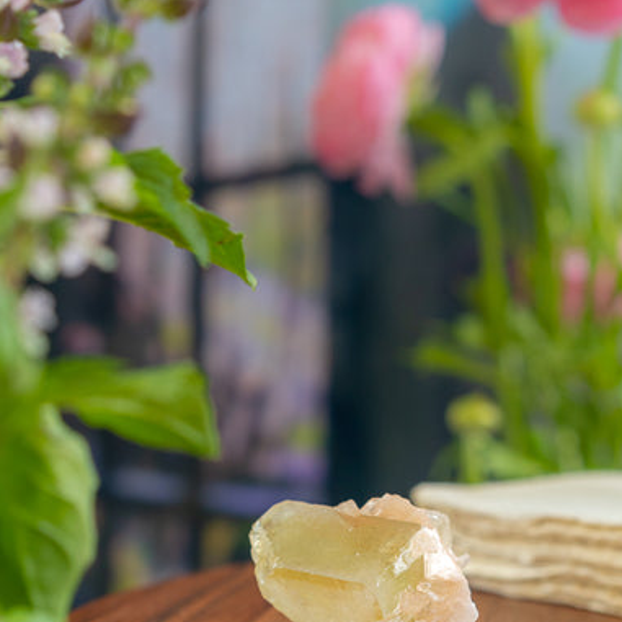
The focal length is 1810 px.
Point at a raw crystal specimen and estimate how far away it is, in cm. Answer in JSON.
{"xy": [366, 582], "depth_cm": 31.1}
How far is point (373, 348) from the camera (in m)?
0.651
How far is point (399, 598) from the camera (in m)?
0.309
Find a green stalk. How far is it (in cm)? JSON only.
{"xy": [534, 152], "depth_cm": 53.8}
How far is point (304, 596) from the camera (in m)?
0.313
